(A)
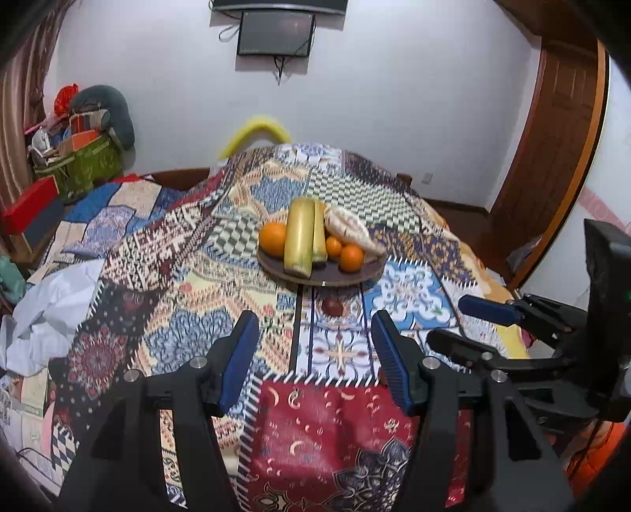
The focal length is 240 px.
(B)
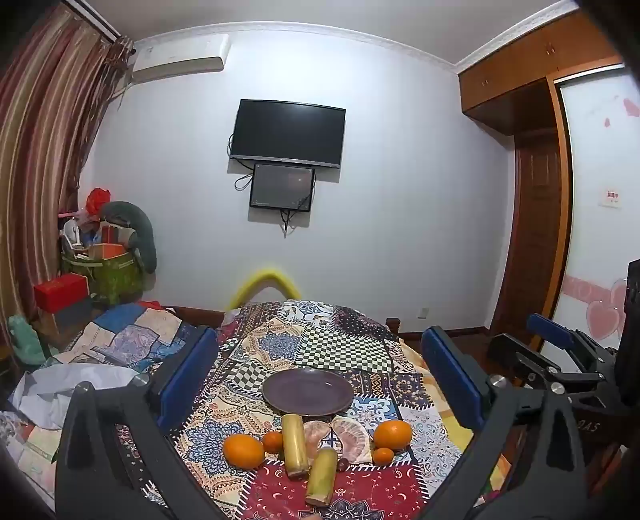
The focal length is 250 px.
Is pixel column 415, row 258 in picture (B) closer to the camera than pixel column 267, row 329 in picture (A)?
Nope
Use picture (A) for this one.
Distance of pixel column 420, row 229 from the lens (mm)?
504 millimetres
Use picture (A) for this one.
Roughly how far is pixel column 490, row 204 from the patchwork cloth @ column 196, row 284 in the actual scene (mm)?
2517 millimetres
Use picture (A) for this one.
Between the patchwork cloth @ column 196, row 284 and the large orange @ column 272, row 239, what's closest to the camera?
The patchwork cloth
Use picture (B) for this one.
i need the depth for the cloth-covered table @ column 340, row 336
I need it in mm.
768 millimetres
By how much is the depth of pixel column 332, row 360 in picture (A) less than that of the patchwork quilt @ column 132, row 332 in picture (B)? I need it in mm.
525 millimetres
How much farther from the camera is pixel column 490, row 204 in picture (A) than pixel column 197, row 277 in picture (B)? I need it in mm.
301 millimetres
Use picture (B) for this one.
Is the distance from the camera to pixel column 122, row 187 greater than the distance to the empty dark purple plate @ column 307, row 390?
Yep
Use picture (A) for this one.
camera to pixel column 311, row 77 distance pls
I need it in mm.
1126 millimetres
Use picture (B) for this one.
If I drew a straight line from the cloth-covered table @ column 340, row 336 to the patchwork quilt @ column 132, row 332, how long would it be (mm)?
843 millimetres
